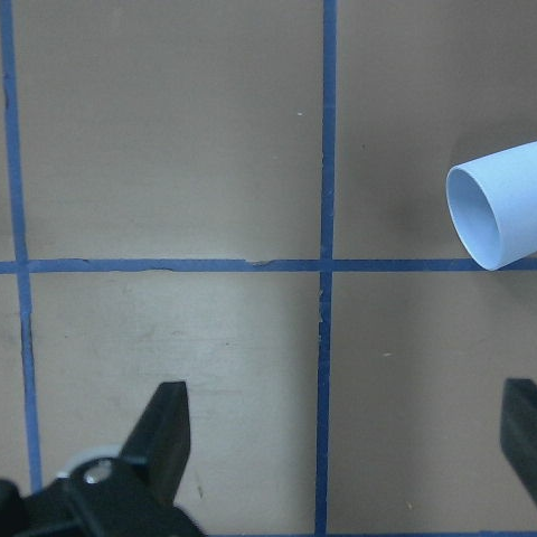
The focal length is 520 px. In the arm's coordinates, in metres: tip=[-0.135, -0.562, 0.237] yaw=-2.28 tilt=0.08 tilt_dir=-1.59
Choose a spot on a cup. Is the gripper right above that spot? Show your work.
Cup: at (519, 198)
Where the gripper would land: (309, 265)
Offset right in the picture ≈ 0.133 m
Offset up in the picture ≈ 0.052 m
Picture right, in the arm's axes = (cos(yaw), sin(yaw)) = (cos(-2.28), sin(-2.28)) = (-0.651, -0.759)
Picture up, in the arm's axes = (-sin(yaw), cos(yaw)) = (0.759, -0.651)
Move = offset right × picture right + offset up × picture up = 0.133 × (-0.651, -0.759) + 0.052 × (0.759, -0.651) = (-0.047, -0.135) m
New position = tip + move = (-0.135, -0.562) + (-0.047, -0.135) = (-0.182, -0.697) m
Distance to move = √((-0.047)² + (-0.135)²) = 0.143 m
Lined up (within 0.02 m)? 0.143 ≥ 0.02, so no
